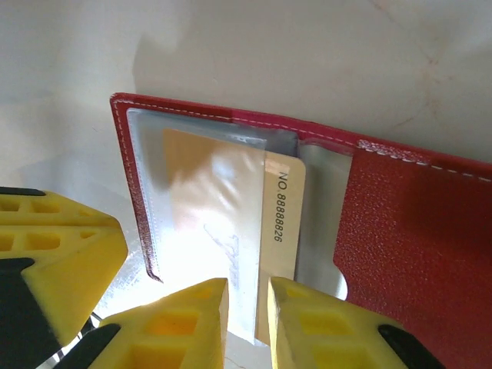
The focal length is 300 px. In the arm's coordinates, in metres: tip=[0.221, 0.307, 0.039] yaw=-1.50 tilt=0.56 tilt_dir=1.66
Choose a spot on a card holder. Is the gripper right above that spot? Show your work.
Card holder: at (412, 253)
Where the gripper would land: (272, 263)
Error right in the picture ≈ 0.039 m
Error up in the picture ≈ 0.019 m
Picture right, in the arm's axes = (cos(yaw), sin(yaw)) = (cos(-1.50), sin(-1.50)) = (0.071, -0.997)
Picture up, in the arm's axes = (-sin(yaw), cos(yaw)) = (0.997, 0.071)
Move = error right · picture right + error up · picture up = 0.039 · (0.071, -0.997) + 0.019 · (0.997, 0.071) = (0.022, -0.038) m
Goal = tip + move = (0.221, 0.307) + (0.022, -0.038) = (0.243, 0.269) m
Length of the move = √(0.022² + (-0.038)²) = 0.044 m
Lined up (within 0.02 m)? 0.044 ≥ 0.02, so no
